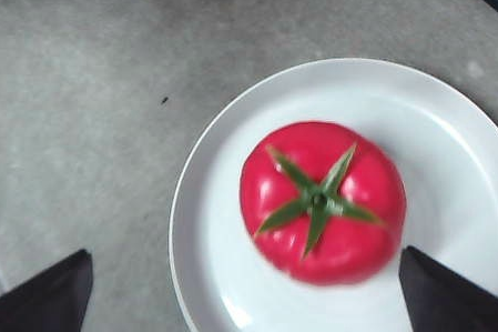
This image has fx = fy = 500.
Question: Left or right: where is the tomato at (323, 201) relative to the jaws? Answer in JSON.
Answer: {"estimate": "right"}

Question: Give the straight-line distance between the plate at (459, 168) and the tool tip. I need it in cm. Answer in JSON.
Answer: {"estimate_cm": 18}

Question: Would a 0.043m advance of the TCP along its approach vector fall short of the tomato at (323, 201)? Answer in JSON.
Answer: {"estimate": true}

